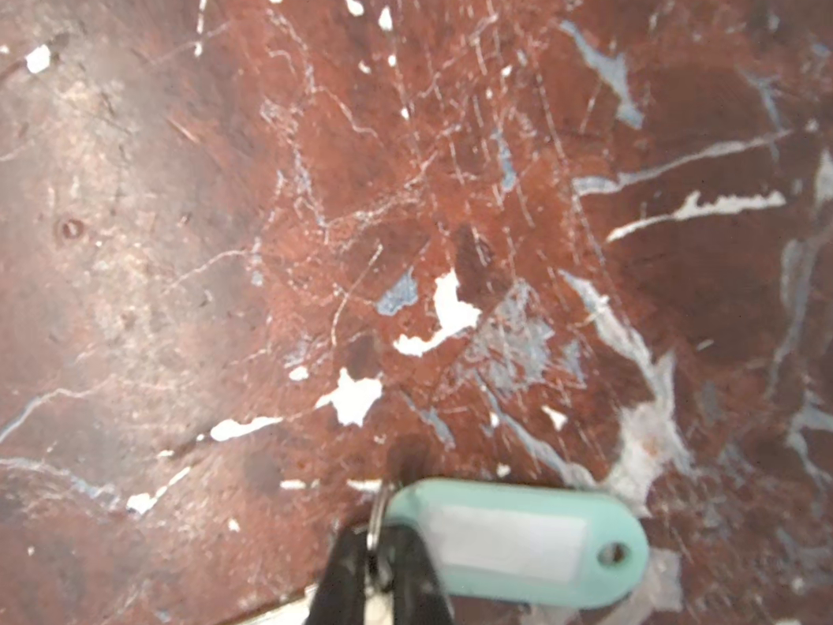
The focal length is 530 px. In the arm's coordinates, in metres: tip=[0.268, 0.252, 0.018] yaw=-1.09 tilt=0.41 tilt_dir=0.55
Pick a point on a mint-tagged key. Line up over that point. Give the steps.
Mint-tagged key: pixel (520, 544)
Spot straight below the gripper: (367, 524)
Error right in the image ~ 0.029 m
Error up in the image ~ -0.001 m
Image right, in the arm's axes = (cos(yaw), sin(yaw)) = (cos(-1.09), sin(-1.09)) = (0.462, -0.887)
Image up, in the arm's axes = (-sin(yaw), cos(yaw)) = (0.887, 0.462)
Move = error right * image right + error up * image up = 0.029 * (0.462, -0.887) + (-0.001) * (0.887, 0.462) = (0.013, -0.026) m
Goal = tip + move = (0.268, 0.252) + (0.013, -0.026) = (0.281, 0.226) m
Length of the move = sqrt(0.013**2 + (-0.026)**2) = 0.029 m
Lined up before moving (within 0.02 m)? 0.029 >= 0.02, so no
